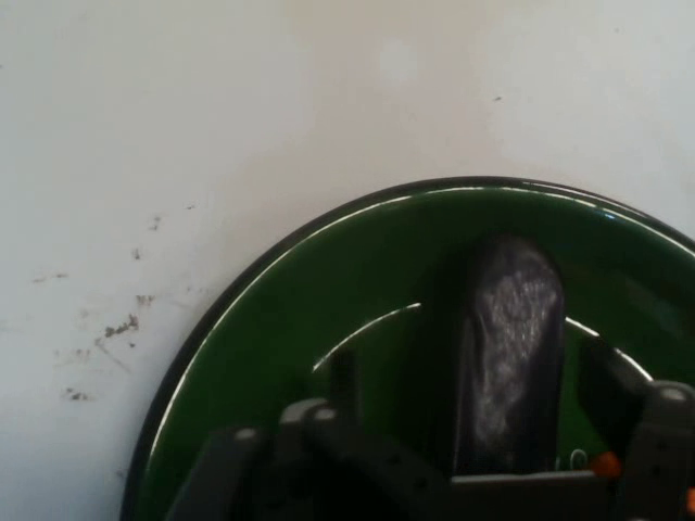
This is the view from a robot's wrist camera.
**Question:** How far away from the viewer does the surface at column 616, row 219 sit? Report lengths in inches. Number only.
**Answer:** 8.7

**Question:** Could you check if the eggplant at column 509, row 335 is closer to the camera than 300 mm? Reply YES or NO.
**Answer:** YES.

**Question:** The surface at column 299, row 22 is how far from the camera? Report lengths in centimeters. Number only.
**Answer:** 27.7

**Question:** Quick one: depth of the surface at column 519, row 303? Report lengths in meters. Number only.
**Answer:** 0.204

